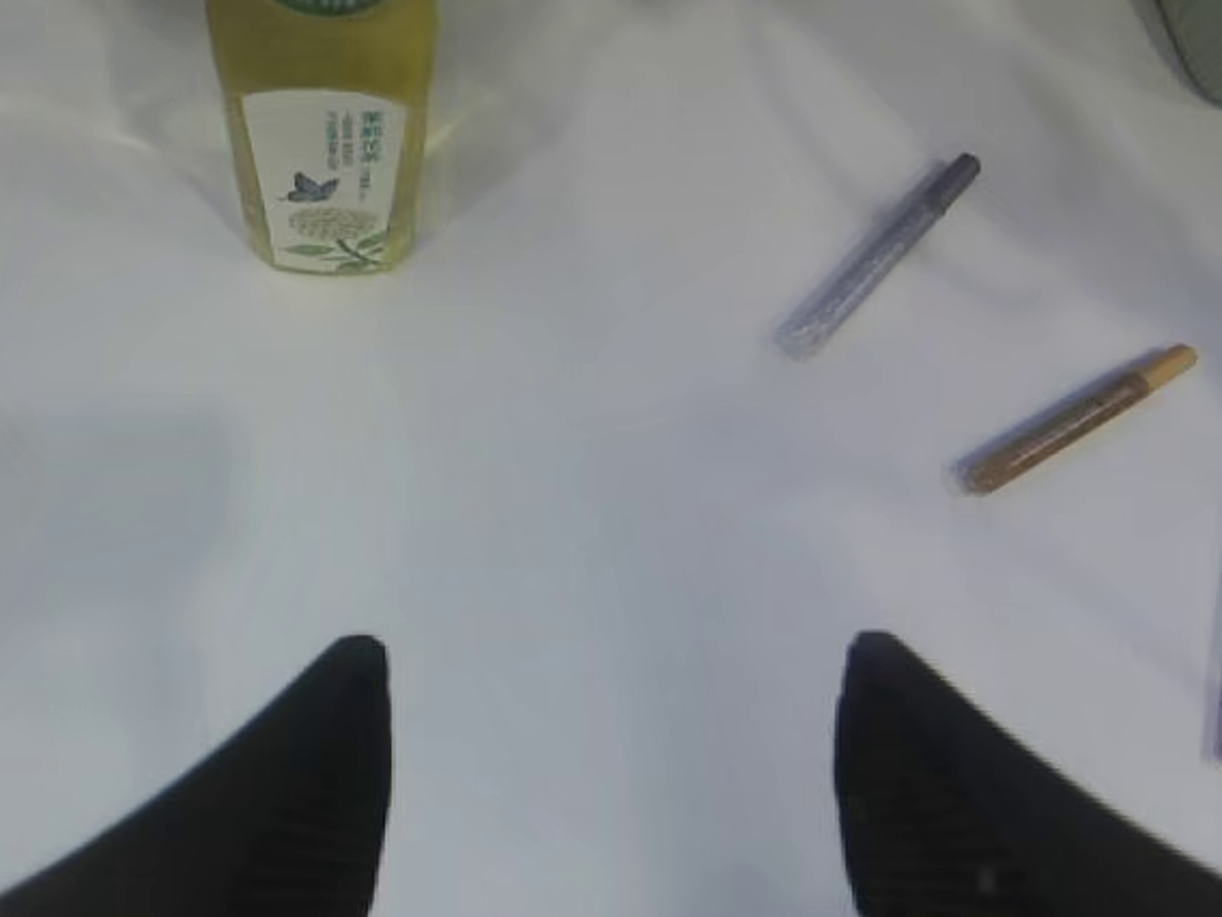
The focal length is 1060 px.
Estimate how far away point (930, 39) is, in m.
0.496
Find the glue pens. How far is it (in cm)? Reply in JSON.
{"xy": [1076, 418], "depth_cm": 44.8}
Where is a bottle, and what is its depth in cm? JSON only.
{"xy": [323, 106], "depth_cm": 28.7}
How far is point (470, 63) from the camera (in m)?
0.438
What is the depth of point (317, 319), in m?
0.395
